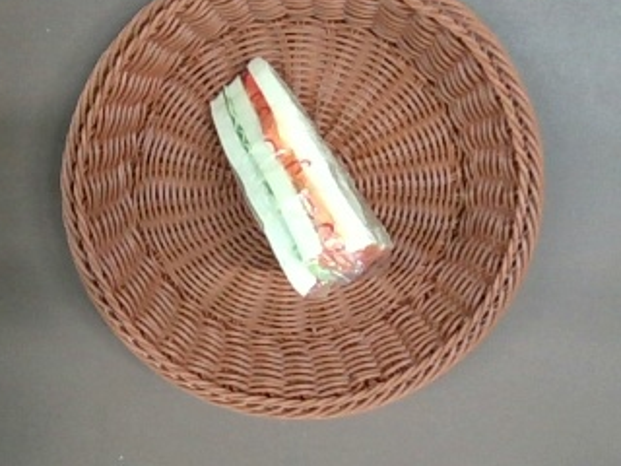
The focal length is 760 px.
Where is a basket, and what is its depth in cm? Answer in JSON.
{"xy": [160, 278], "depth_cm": 52.3}
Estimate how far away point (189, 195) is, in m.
0.509
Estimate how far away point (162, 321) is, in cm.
51.1
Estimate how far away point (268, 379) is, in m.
0.510
